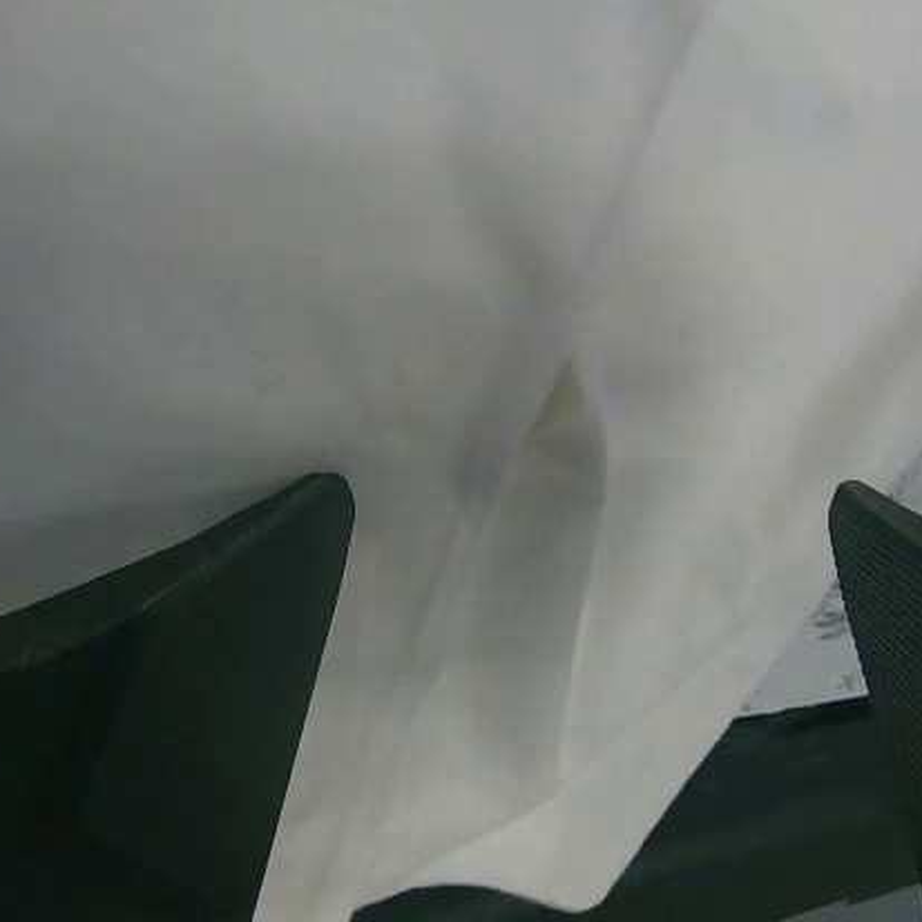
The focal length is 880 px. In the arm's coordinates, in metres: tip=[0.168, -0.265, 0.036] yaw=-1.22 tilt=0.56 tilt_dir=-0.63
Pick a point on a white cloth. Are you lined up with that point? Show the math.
White cloth: at (306, 157)
Going straight down, the gripper lands at: (535, 440)
Error right in the image ≈ -0.032 m
Error up in the image ≈ 0.058 m
Image right, in the arm's axes = (cos(yaw), sin(yaw)) = (cos(-1.22), sin(-1.22)) = (0.344, -0.939)
Image up, in the arm's axes = (-sin(yaw), cos(yaw)) = (0.939, 0.344)
Move = error right · image right + error up · image up = -0.032 · (0.344, -0.939) + 0.058 · (0.939, 0.344) = (0.043, 0.050) m
Goal = tip + move = (0.168, -0.265) + (0.043, 0.050) = (0.211, -0.215) m
Distance to move = √(0.043² + 0.050²) = 0.066 m
Lined up (within 0.02 m)? 0.066 ≥ 0.02, so no
